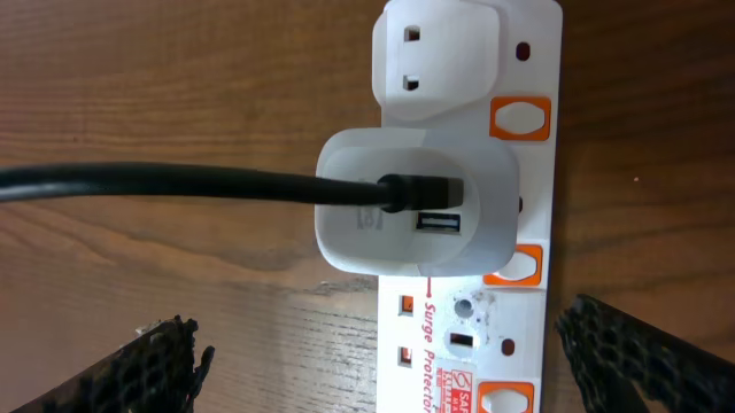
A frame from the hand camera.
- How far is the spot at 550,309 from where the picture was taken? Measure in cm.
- 15.7cm.
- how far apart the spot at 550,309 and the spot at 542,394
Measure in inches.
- 1.5in.
